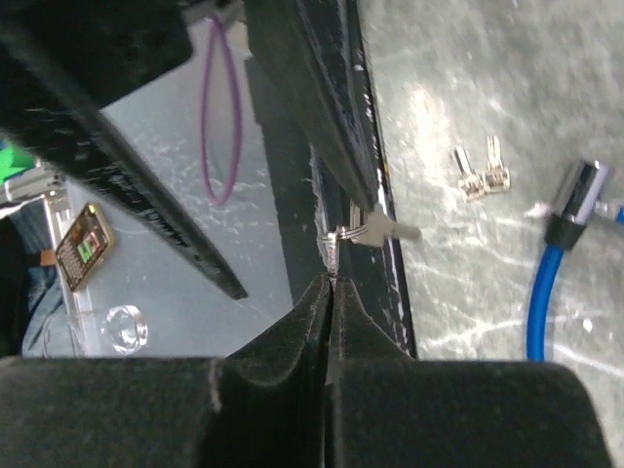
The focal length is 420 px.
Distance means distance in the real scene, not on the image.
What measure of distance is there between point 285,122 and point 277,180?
0.056 meters

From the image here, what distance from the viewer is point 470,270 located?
326mm

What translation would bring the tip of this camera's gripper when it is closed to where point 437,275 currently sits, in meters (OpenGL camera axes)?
(0.096, -0.016, -0.193)

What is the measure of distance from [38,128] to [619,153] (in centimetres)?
30.9

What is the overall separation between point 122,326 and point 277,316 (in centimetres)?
26.5

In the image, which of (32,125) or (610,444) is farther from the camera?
(610,444)

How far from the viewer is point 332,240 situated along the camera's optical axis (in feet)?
0.508

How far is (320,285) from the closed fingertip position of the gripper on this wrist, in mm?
19

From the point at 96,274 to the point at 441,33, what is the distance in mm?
559

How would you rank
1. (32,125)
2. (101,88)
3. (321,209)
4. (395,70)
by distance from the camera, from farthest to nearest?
(321,209) → (395,70) → (101,88) → (32,125)

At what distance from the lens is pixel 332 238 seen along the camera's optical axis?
0.509ft

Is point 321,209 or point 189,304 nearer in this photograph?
point 321,209

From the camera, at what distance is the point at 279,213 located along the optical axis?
42.4cm

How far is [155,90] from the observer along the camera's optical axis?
0.512 meters

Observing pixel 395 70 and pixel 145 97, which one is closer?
pixel 395 70

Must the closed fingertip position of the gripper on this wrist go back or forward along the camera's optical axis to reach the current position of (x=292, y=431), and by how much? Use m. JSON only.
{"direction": "back", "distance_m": 0.094}

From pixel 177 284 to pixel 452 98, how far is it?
15.11 inches

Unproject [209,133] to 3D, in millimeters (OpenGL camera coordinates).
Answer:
(-110, 109, -468)

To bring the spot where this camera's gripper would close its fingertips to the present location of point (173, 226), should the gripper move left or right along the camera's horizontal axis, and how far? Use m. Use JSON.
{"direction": "left", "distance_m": 0.044}

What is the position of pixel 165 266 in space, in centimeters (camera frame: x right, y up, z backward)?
(-18.0, -4.0, -54.2)

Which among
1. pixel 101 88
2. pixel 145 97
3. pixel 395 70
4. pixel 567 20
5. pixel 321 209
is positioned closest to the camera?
pixel 101 88

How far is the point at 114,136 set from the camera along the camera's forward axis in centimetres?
10.0

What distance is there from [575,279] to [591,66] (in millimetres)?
145

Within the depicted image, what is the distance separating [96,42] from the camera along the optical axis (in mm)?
120

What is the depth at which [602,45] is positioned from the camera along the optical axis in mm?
258

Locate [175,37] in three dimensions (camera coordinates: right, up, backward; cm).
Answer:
(-4.2, 6.2, -13.6)

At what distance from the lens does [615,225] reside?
265mm
